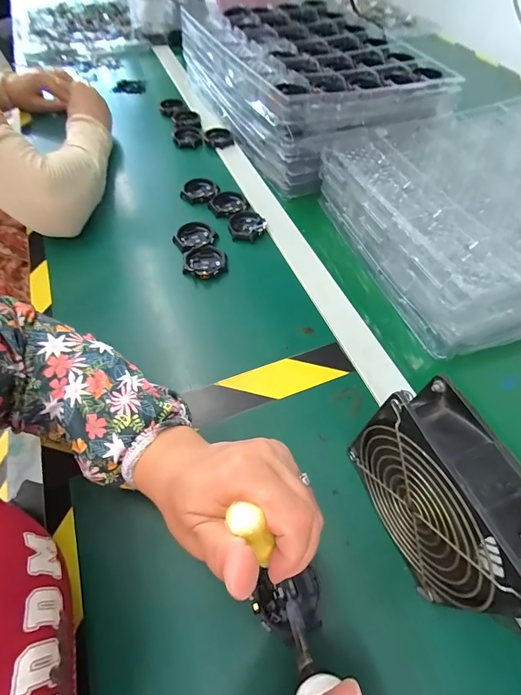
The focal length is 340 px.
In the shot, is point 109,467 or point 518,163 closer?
point 109,467

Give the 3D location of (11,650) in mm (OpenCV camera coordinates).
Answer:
(-120, 146, 164)

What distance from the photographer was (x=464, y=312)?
337mm

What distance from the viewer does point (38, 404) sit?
9.91 inches

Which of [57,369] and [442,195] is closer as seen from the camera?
[57,369]

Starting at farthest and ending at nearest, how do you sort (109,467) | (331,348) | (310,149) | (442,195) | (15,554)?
(310,149), (442,195), (331,348), (109,467), (15,554)

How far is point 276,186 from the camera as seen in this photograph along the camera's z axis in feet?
1.74

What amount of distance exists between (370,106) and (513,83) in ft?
2.35

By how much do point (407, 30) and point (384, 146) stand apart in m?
0.97

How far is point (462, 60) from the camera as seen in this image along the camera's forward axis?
92.8 centimetres

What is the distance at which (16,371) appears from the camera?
0.24m

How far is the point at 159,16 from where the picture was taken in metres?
0.98

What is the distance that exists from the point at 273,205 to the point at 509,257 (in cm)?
31.3

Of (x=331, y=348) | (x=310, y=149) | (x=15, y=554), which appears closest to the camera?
(x=15, y=554)

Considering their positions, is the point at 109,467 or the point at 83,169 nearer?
the point at 109,467

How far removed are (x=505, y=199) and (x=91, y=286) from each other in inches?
22.69

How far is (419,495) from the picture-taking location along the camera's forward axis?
21.5 cm

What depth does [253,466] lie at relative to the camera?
0.17 m

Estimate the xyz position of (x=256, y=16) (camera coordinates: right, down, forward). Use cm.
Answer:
(-0.8, -69.4, 71.3)

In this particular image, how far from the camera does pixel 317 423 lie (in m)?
0.32

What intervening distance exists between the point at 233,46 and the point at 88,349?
675 mm

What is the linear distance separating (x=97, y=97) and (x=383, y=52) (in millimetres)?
493

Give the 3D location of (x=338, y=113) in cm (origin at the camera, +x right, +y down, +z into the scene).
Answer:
(10.5, -31.3, 45.6)
